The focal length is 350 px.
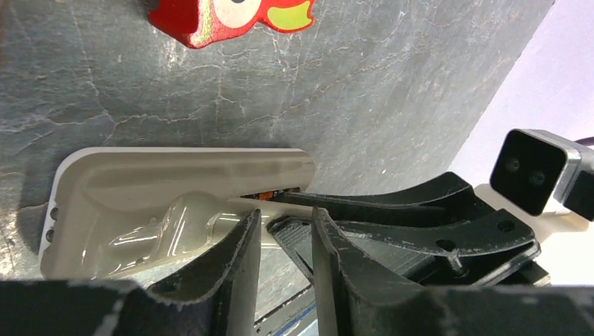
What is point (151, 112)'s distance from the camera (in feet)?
0.385

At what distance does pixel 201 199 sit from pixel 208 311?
0.096 meters

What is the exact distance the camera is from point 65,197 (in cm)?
10.8

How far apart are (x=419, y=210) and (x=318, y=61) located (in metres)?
0.099

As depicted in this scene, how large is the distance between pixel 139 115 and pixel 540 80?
80.7cm

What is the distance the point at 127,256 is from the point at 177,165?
39 millimetres

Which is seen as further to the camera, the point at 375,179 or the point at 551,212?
the point at 375,179

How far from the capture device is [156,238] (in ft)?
0.446

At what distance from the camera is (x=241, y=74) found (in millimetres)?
139

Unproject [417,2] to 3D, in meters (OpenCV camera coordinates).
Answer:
(0.076, -0.105, 0.223)

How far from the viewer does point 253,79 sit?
5.77 inches

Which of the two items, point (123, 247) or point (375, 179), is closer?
point (123, 247)

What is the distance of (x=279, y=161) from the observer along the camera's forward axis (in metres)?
0.185

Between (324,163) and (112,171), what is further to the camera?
(324,163)

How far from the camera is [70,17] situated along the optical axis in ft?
0.276

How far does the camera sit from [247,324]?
0.335 ft

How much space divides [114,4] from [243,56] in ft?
0.172

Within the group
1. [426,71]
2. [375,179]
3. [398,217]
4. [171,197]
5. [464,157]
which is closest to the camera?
[171,197]

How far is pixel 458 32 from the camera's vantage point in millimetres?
319

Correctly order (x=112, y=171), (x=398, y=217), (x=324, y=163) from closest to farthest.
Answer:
(x=112, y=171)
(x=398, y=217)
(x=324, y=163)

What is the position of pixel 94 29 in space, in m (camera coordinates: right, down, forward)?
(-0.053, -0.036, 0.090)

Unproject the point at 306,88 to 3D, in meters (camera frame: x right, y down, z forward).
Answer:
(0.005, -0.041, 0.181)

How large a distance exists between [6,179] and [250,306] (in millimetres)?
77
